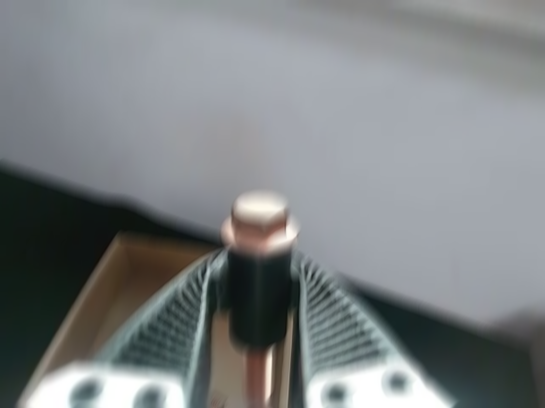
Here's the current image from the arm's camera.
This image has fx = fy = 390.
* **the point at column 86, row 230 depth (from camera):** 42.1 cm
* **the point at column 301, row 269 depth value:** 12.5 cm
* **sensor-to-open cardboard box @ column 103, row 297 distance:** 32.7 cm
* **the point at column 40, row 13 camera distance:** 33.3 cm
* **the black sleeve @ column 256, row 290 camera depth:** 12.1 cm
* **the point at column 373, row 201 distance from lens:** 32.7 cm
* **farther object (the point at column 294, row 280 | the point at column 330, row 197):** the point at column 330, row 197
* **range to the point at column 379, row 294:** 37.9 cm
